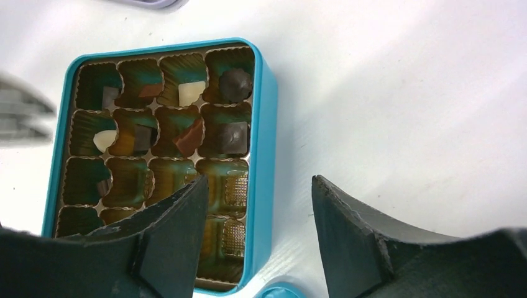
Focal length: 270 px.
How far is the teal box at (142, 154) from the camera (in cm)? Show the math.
Real size: about 19.4 cm
Edge pixels: (54, 142), (273, 173)
Size in pixels = sqrt((273 - 54)^2 + (173 - 142)^2) = 221 px
Depth = focal length * real size / size in pixels = 270 * 19.4 / 221 = 23.7 cm
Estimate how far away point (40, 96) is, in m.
0.327
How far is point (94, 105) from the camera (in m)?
0.254
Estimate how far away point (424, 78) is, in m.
0.214
